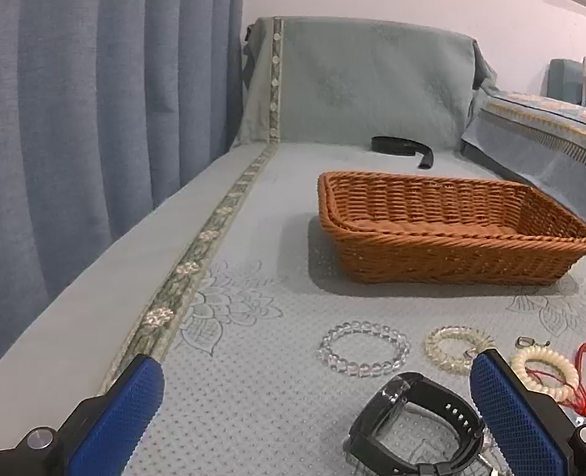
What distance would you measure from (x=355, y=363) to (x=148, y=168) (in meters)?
0.59

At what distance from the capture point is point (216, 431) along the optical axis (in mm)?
196

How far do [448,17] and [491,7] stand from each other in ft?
0.65

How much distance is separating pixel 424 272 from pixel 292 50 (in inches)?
42.35

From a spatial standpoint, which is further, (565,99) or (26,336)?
(565,99)

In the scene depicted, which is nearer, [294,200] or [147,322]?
[147,322]

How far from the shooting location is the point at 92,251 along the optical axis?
51.7 centimetres

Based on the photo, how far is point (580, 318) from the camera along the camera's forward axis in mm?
277

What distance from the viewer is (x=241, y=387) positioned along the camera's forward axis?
0.748 ft

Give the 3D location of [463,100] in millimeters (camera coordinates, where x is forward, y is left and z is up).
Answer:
(1148, -570, 472)

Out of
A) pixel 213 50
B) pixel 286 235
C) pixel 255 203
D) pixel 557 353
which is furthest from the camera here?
pixel 213 50

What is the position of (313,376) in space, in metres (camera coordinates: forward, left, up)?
(0.237, -0.013, -0.090)

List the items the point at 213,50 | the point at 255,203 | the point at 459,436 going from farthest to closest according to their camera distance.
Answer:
the point at 213,50, the point at 255,203, the point at 459,436

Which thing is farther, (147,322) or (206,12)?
(206,12)

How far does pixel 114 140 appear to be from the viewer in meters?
0.60

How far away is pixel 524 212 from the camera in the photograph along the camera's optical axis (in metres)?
0.43

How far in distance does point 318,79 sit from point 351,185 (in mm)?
849

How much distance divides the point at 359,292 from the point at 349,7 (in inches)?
50.57

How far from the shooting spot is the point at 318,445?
187 mm

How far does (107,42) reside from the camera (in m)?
0.53

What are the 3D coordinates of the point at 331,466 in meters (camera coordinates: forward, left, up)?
(0.174, -0.019, -0.119)

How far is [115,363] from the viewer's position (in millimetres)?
244

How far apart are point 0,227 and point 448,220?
1.759 feet
